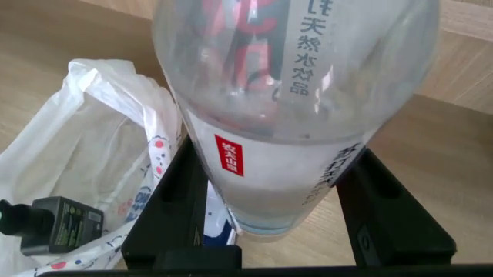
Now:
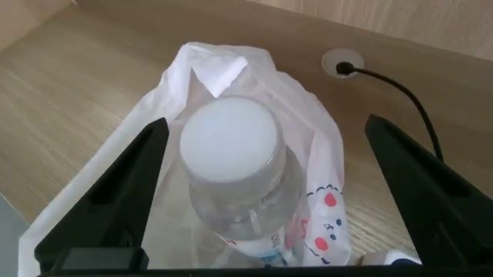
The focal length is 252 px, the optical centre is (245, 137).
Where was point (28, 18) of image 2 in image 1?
out of view
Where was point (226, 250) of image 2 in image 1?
[114, 187]
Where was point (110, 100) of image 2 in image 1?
[21, 101]
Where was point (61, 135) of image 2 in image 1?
out of view
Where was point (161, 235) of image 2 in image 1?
[70, 185]
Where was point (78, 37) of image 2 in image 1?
out of view
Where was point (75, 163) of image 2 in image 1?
out of view
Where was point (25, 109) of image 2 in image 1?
out of view
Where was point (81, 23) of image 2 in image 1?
out of view
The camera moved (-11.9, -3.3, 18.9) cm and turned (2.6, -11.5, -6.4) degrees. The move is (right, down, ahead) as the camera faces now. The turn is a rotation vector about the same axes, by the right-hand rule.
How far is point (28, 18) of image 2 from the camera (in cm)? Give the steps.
Same point in image 1: out of view, so can't triangulate
Depth ~ 50.0 cm
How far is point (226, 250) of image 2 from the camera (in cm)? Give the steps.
Same point in image 1: (114, 187)
Lens distortion: small
Corrected for the turn = (114, 187) rotated by (-2.6, 11.5, 6.4) degrees = (167, 183)
Disparity in y = 183 - 250 = -67 px
Pixels from centre = 183 - 137 = 46 px
Depth = (focal length * move down - pixels from centre * move ahead) / disparity = (252 * (-3.3) - 46 * 18.9) / (-67) = (-831.6 - 869.4) / (-67) = -1701 / (-67) = 25.4 cm
